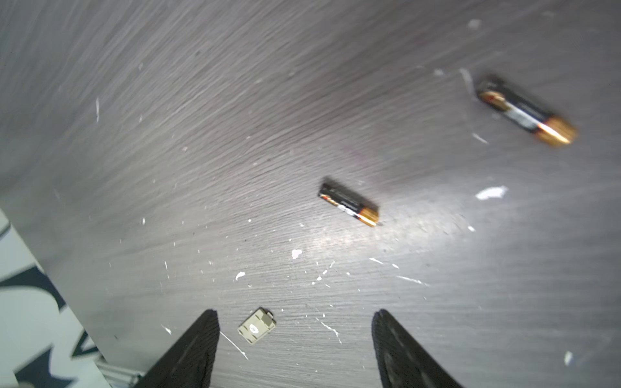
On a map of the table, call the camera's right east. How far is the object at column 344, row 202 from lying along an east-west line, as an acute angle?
Roughly 25°.
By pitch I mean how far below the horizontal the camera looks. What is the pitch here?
Roughly 63°.
